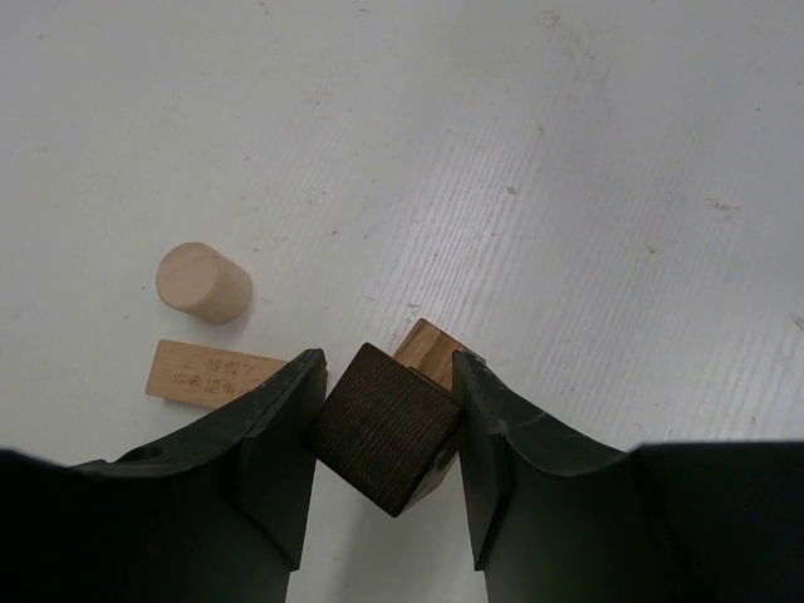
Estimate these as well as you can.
To end up at the round peg, should the dark cube seen at (383,430) be nudged left or right? left
which direction does the flat block seen at (211,373) need to be dragged to reach the tan block seen at (430,351), right or left? right
In this photo, which way must the dark cube seen at (383,430) travel vertically to reach the round peg: up or down? up
On screen, relative to the flat block seen at (211,373), is the round peg up or down? up
The flat block seen at (211,373) doesn't move, so does the dark cube seen at (383,430) have to travel farther from the camera or closer to the camera to get to it? farther
To be at the round peg, must the dark cube seen at (383,430) go farther from the camera or closer to it? farther
Is the dark cube seen at (383,430) narrow enough for fingers limited to a 6 cm opening? Return a boolean. true
